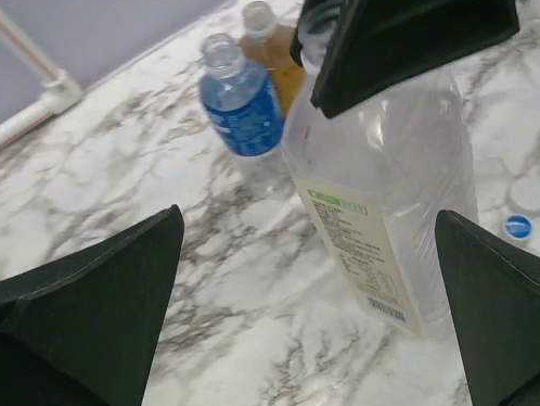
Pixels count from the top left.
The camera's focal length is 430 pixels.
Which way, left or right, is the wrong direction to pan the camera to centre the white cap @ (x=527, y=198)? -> left
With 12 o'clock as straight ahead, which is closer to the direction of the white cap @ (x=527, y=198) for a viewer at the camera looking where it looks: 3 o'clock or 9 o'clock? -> 3 o'clock
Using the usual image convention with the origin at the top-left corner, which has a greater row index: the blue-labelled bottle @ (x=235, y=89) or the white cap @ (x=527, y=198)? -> the white cap
